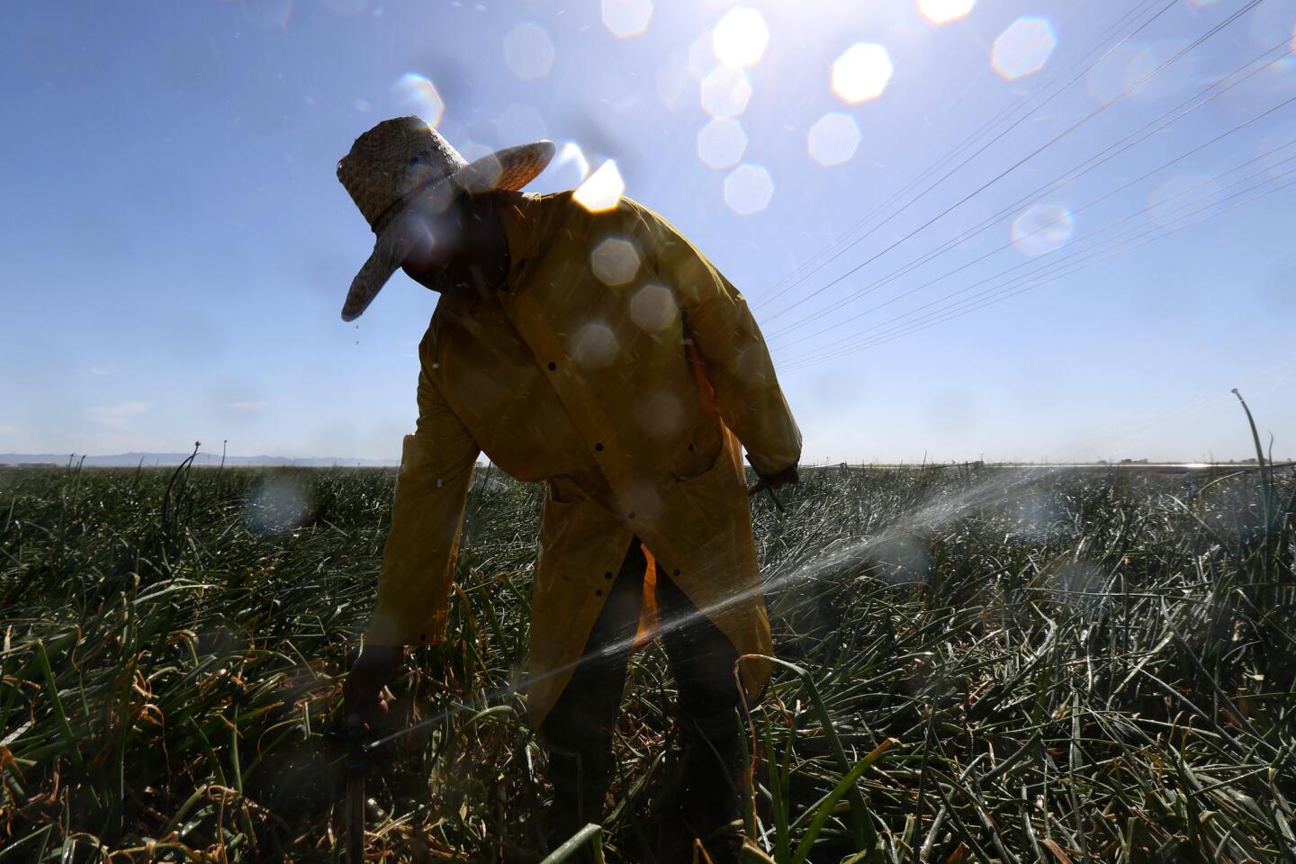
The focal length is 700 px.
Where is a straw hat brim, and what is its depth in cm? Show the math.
Pixel: (444, 188)
Edge pixels: (342, 304), (550, 141)
Apparent span = sqrt((550 - 342)**2 + (304 - 141)**2) = 264 px
Real span ~ 43.7 cm
Distance from the camera = focal length * real span / apparent span = 700 * 43.7 / 264 = 115.9 cm
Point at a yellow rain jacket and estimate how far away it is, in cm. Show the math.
Pixel: (594, 429)
Edge pixels: (532, 720), (644, 208)
Apparent span = sqrt((644 - 532)**2 + (720 - 208)**2) = 524 px
Real span ~ 88.4 cm
Distance from the camera = focal length * real span / apparent span = 700 * 88.4 / 524 = 118.1 cm
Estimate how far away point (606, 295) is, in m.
1.156
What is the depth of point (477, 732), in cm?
136.9
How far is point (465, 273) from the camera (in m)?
1.146
